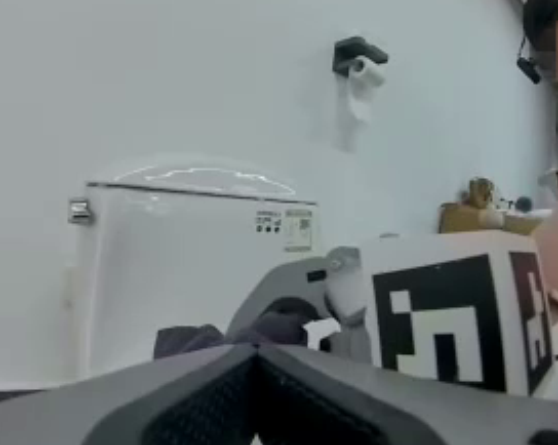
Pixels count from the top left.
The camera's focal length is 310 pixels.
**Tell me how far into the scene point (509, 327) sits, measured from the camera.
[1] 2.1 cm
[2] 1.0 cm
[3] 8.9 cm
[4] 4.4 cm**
[3]

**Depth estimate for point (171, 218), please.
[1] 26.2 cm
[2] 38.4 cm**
[2]

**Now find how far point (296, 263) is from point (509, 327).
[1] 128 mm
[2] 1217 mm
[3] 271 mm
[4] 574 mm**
[1]

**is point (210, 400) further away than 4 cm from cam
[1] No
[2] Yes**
[2]

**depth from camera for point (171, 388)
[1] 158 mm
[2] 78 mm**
[2]

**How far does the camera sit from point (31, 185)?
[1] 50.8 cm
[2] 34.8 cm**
[1]

